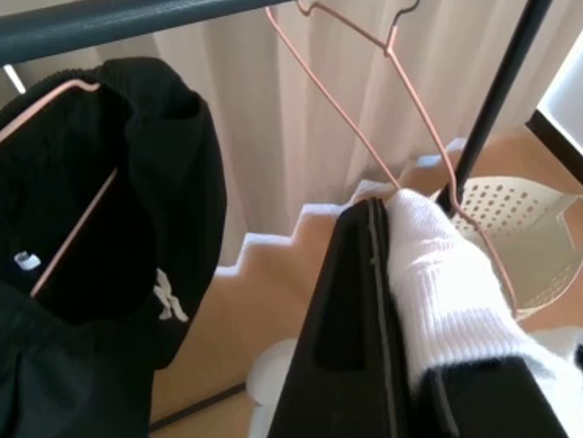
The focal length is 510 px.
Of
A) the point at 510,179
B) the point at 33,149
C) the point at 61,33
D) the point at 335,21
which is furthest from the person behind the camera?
the point at 510,179

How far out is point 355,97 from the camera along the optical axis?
121.8 cm

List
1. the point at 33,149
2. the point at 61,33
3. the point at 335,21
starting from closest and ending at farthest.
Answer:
the point at 61,33 → the point at 33,149 → the point at 335,21

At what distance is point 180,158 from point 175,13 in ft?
0.887

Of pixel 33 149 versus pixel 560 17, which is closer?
pixel 33 149

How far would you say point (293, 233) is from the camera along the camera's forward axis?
160.5cm

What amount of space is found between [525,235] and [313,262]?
2.051 feet

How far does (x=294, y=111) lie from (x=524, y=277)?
796mm

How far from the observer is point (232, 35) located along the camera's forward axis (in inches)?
36.85

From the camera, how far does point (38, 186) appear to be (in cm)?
44.2

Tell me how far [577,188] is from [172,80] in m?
1.563

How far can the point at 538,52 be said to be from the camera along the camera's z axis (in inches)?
57.19

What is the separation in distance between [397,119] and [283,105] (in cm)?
43.9

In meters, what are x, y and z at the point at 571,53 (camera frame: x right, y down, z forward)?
(0.874, -0.518, 1.529)

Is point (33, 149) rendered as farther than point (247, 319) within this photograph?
No

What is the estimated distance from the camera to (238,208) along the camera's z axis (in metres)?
1.416

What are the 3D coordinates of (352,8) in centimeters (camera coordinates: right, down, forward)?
(12.1, -41.0, 100.7)

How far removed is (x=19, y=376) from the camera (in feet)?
1.380

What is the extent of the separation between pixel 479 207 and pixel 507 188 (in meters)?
0.100

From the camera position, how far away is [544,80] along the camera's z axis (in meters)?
1.607

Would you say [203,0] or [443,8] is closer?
[203,0]

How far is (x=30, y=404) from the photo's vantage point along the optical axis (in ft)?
1.406

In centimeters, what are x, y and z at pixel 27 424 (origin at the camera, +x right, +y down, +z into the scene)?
(-20.9, 16.4, 42.7)
